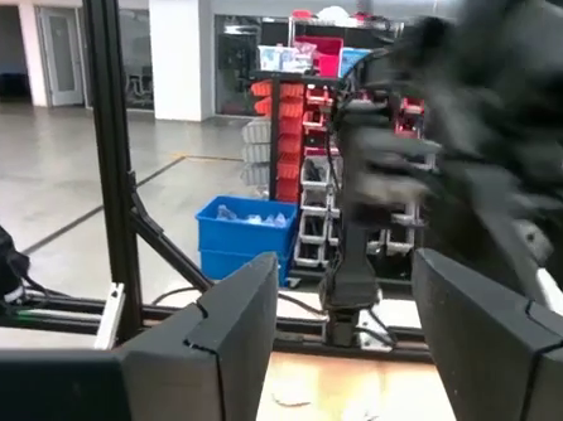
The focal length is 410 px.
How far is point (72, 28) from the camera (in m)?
5.613
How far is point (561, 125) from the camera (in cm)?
21.4
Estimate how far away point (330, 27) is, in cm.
364.2
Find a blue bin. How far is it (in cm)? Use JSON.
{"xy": [234, 237], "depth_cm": 231.0}
